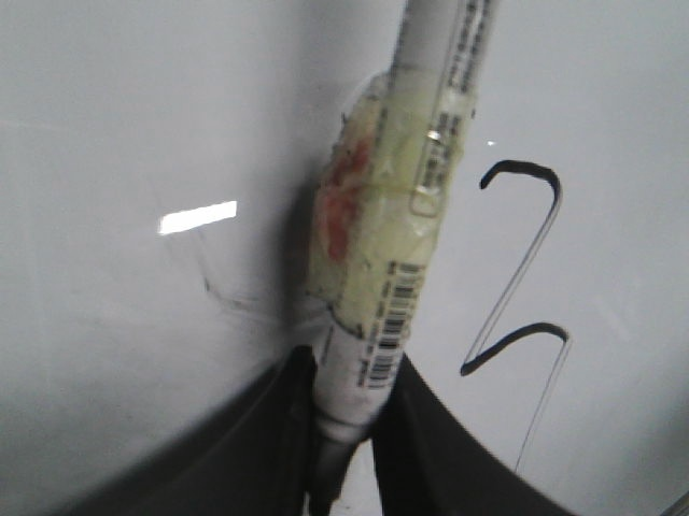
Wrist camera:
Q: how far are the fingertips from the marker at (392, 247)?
4.8 centimetres
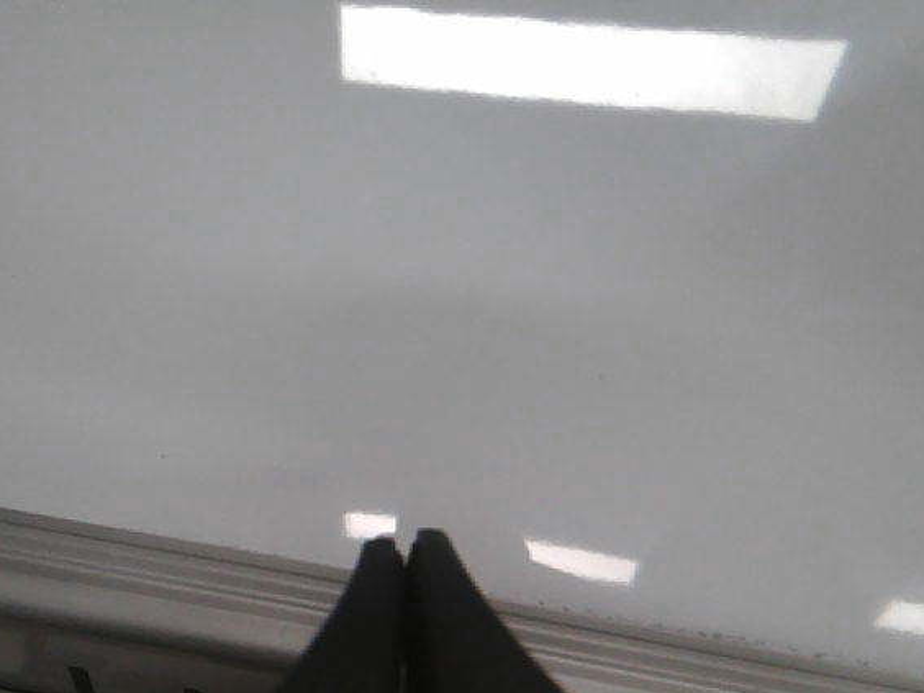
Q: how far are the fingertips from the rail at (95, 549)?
16.2 centimetres
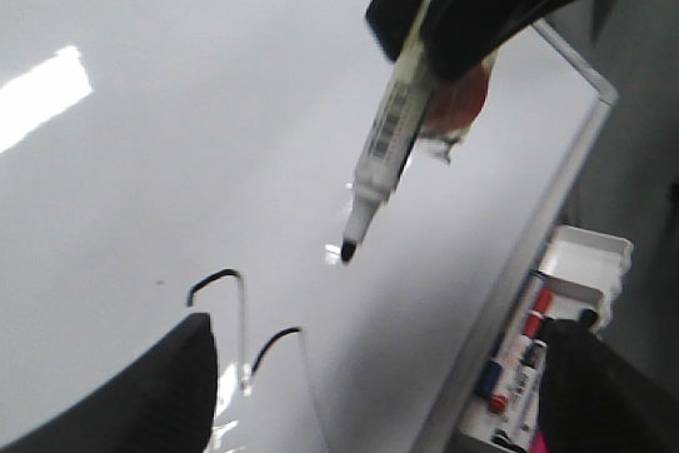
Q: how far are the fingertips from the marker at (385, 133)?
8.1 centimetres
